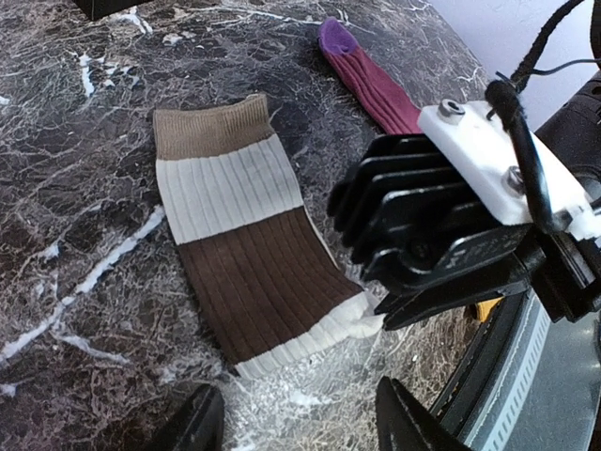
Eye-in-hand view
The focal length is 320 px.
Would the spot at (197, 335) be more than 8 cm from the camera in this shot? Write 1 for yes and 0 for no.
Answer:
1
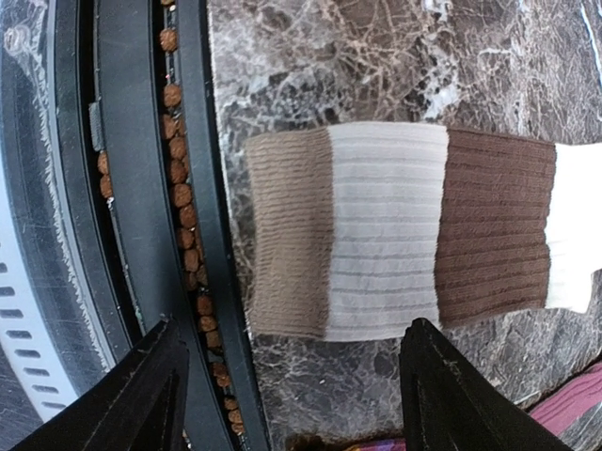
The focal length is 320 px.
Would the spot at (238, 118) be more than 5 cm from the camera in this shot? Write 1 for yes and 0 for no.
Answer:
1
